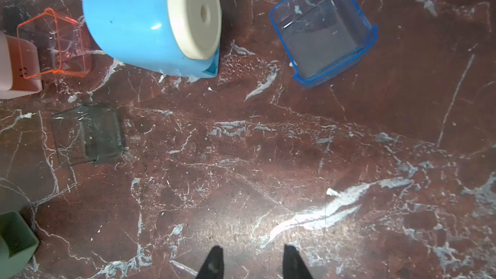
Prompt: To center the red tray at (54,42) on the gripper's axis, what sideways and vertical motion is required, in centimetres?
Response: Left by 22.5 cm, up by 6.3 cm

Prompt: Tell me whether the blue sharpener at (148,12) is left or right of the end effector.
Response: Left

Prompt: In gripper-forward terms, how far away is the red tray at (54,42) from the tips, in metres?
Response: 0.198 m

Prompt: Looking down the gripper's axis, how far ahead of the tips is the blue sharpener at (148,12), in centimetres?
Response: 6.6 cm

